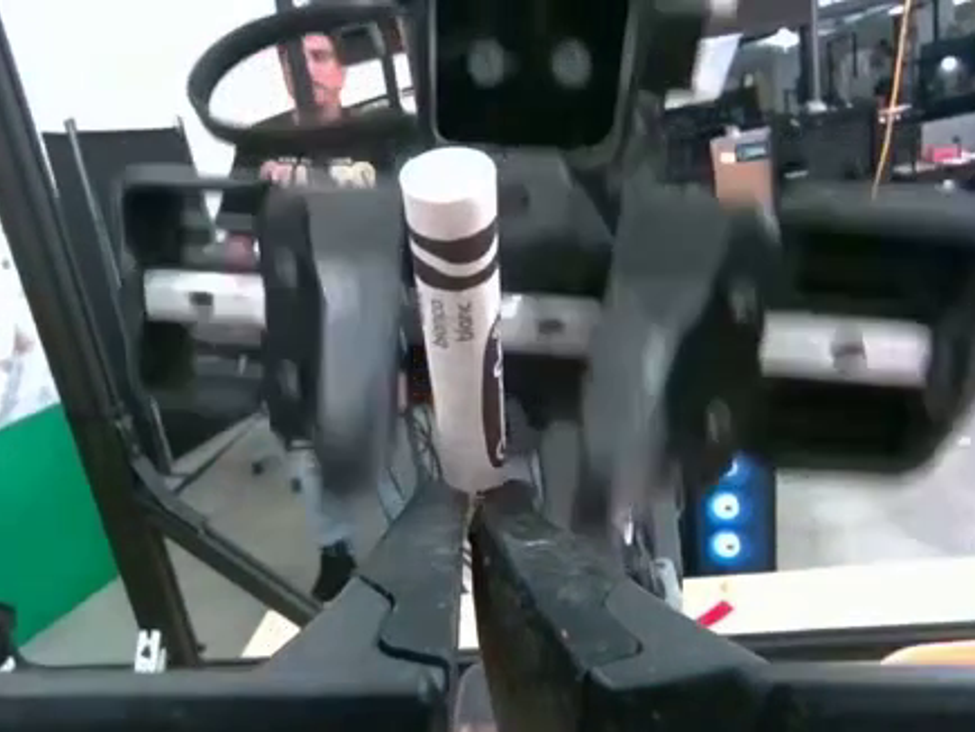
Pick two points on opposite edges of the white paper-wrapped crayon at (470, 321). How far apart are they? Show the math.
Physical size ≈ 1.0 cm
Edges: (421, 323), (499, 320)
Size in pixels = √((499 − 421)² + (323 − 320)²) = 78 px
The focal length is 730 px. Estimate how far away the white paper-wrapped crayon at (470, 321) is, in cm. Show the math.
Depth = focal length × physical size ÷ size in pixels = 730 × 1.0 ÷ 78 = 9.4 cm
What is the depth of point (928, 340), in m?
0.145
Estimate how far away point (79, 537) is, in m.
2.904
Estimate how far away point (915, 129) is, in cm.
351.0
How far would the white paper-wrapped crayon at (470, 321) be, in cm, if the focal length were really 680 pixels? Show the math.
Depth = focal length × physical size ÷ size in pixels = 680 × 1.0 ÷ 78 = 8.7 cm
